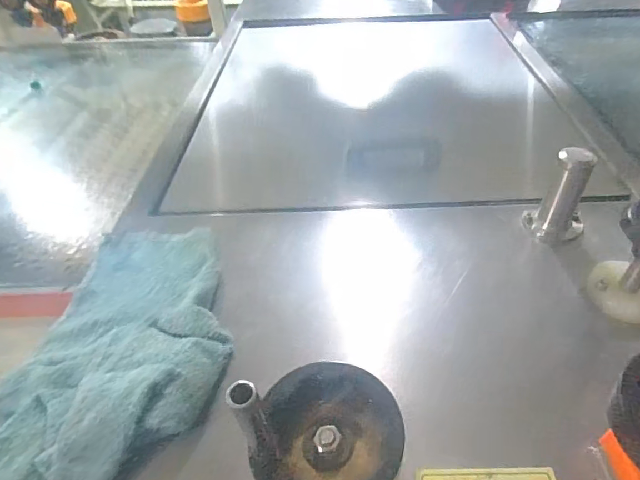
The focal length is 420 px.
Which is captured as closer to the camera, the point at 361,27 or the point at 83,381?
the point at 83,381

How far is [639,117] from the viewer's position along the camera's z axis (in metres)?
0.69

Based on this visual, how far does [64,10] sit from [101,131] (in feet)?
1.74

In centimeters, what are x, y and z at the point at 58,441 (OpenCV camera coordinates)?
(-20.4, 15.9, 35.2)

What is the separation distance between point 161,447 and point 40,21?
1.36 meters

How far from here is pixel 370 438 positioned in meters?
0.28

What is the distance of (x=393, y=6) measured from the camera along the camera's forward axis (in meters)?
1.34

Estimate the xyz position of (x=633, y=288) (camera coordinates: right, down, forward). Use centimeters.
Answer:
(32.8, 5.1, 42.0)

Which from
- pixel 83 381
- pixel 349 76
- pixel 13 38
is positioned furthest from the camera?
pixel 13 38

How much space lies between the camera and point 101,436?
34.9cm

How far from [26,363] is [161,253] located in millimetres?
163

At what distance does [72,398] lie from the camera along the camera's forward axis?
374mm

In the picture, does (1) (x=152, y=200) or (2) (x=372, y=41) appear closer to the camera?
(1) (x=152, y=200)

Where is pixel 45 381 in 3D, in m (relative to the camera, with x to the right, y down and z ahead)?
(-0.241, 0.125, 0.395)

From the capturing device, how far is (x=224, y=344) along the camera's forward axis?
420mm

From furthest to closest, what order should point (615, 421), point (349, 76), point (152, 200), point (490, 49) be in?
point (349, 76) → point (490, 49) → point (152, 200) → point (615, 421)

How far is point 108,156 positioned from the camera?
1.11 m

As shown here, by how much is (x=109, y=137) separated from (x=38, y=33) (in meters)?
0.43

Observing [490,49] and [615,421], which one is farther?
[490,49]

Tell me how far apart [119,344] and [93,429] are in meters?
0.09

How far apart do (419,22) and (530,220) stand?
2.914 feet

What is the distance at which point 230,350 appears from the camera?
1.375 ft

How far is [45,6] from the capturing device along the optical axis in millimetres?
1235
